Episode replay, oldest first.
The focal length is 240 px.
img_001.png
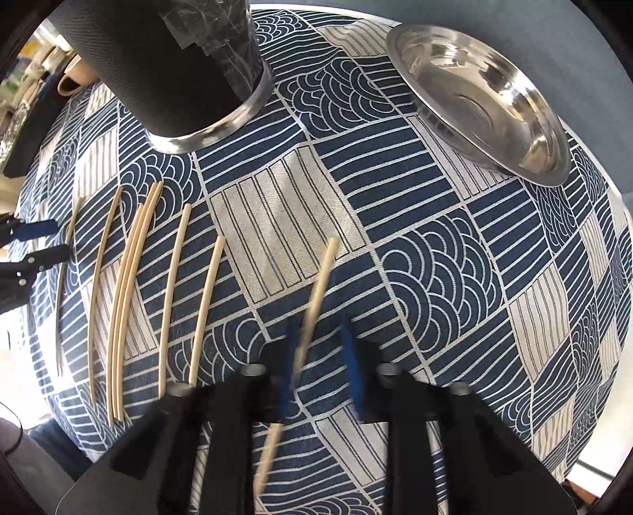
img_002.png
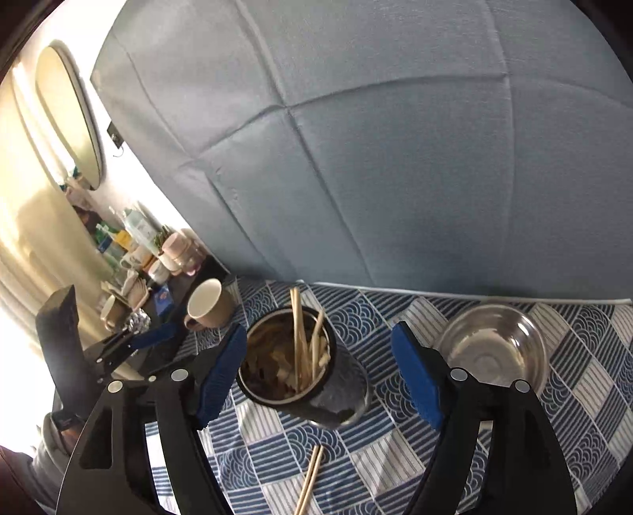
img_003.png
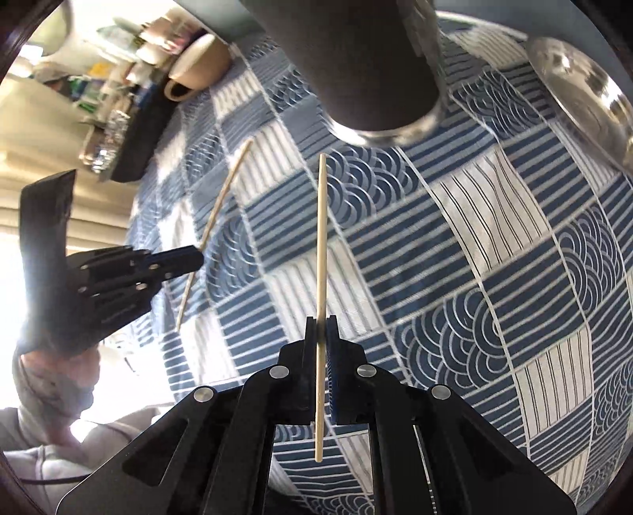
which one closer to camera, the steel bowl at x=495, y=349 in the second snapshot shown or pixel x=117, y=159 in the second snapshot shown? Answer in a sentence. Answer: It's the steel bowl at x=495, y=349 in the second snapshot shown.
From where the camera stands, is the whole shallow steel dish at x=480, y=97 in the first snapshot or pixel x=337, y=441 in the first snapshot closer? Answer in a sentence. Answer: Pixel x=337, y=441 in the first snapshot is closer.
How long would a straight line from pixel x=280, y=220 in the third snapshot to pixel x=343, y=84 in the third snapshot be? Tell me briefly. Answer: About 131 mm apart.
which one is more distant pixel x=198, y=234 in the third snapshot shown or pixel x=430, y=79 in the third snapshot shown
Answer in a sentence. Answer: Pixel x=198, y=234 in the third snapshot shown lies farther out.
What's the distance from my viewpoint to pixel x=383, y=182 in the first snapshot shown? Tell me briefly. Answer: About 141 mm.
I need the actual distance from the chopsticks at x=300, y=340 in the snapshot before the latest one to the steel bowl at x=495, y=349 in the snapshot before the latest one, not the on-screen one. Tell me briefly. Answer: ~272 mm
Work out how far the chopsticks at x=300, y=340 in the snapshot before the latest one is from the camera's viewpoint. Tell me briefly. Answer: Looks like 245 mm.
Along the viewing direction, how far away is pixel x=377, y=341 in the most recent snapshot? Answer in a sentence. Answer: That's 174 mm.
